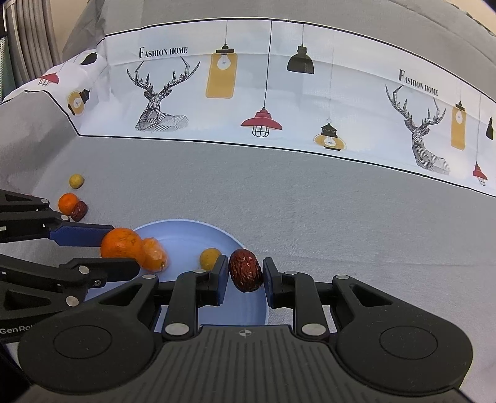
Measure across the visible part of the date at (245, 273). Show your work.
Real size ≈ 2.9 cm
Opposite edges: (235, 250), (254, 291)
Size in pixels = √((254 - 235)² + (291 - 250)²) = 45 px
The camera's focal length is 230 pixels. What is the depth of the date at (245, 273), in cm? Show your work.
Depth = focal length × real size / size in pixels = 230 × 2.9 / 45 = 14.8 cm
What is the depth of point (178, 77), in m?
0.455
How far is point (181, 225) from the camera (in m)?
0.265
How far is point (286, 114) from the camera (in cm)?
44.0
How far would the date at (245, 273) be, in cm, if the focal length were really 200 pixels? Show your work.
Depth = focal length × real size / size in pixels = 200 × 2.9 / 45 = 12.9 cm
